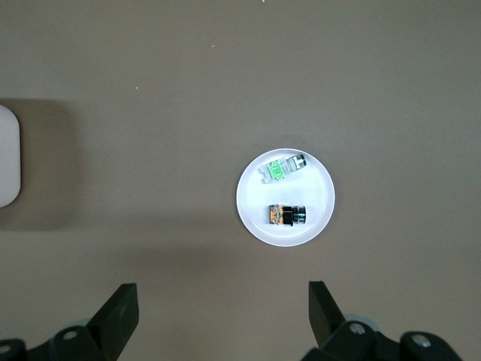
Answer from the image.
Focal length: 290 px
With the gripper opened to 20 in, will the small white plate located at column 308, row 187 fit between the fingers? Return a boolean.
true
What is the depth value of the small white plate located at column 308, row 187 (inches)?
21.9 in
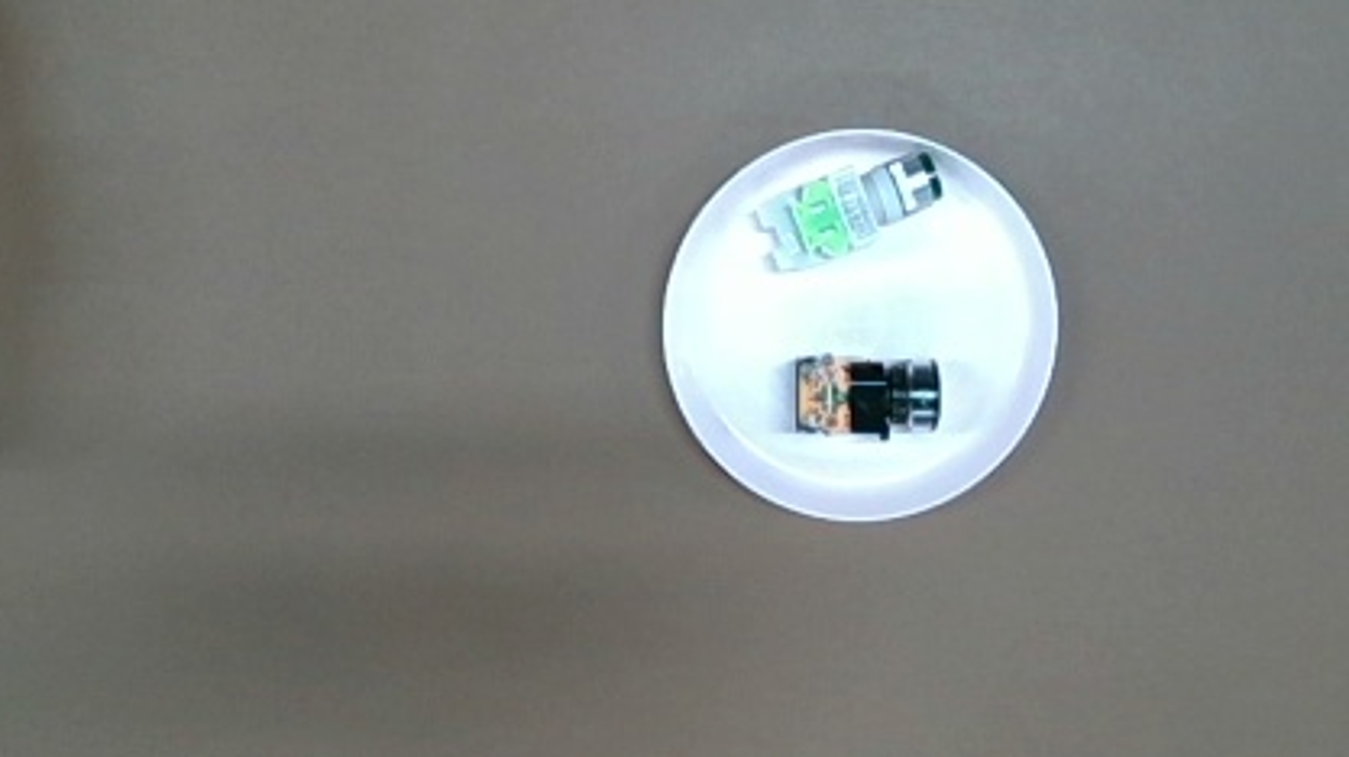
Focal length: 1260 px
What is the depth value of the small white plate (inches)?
23.5 in
